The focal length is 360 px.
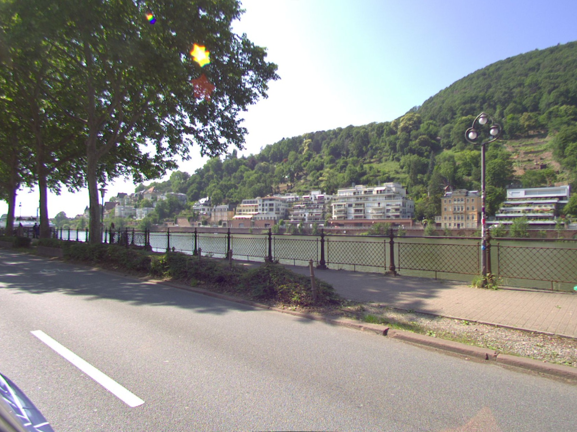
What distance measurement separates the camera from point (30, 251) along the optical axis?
2263 cm

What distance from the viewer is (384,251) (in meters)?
10.2

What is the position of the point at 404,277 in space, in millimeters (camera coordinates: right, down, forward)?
(3132, 1620, 9621)

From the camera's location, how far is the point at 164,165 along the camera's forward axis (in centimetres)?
3112

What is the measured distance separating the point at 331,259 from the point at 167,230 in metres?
10.3

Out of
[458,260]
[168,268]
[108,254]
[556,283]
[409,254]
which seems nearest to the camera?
[556,283]

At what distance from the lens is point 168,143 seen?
26230mm

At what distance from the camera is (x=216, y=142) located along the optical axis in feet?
76.4

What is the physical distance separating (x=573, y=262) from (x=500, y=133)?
3.04 m

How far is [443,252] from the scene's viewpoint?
914 cm

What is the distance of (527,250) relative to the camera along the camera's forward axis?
780cm

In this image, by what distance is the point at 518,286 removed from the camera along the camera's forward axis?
8159mm

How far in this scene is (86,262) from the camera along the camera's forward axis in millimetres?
14756

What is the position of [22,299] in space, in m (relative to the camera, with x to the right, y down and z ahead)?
(-5.30, 1.63, 7.33)

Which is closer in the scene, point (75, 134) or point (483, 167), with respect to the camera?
point (483, 167)

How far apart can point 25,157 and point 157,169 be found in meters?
21.3

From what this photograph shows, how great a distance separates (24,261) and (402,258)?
16141mm

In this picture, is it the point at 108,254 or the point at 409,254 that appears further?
the point at 108,254

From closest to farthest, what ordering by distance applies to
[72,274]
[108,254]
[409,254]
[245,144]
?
[409,254]
[72,274]
[108,254]
[245,144]

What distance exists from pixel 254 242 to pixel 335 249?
3848 millimetres

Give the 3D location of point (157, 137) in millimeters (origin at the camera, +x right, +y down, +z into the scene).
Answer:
(-8986, -5264, 24976)

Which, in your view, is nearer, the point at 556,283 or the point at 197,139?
the point at 556,283

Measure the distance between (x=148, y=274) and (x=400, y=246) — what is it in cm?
745
